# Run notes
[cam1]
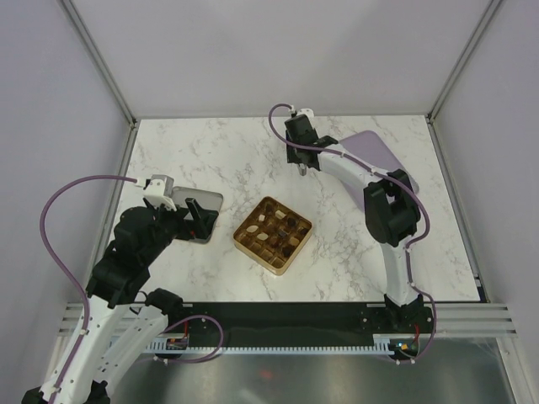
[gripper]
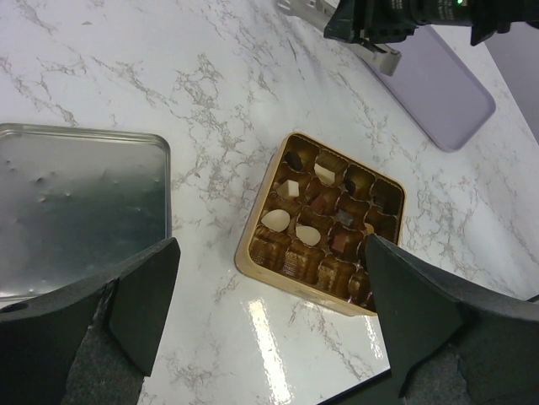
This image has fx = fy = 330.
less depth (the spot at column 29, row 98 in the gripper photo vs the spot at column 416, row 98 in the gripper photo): The spot at column 29, row 98 in the gripper photo
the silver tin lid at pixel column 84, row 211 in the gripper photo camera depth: 14 inches
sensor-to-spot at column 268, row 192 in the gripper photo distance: 15 inches
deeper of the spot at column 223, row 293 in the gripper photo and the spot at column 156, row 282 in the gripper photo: The spot at column 223, row 293 in the gripper photo
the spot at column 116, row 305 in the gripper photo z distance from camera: 4 inches
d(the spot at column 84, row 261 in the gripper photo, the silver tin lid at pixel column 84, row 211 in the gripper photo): 2 inches
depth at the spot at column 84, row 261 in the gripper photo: 13 inches
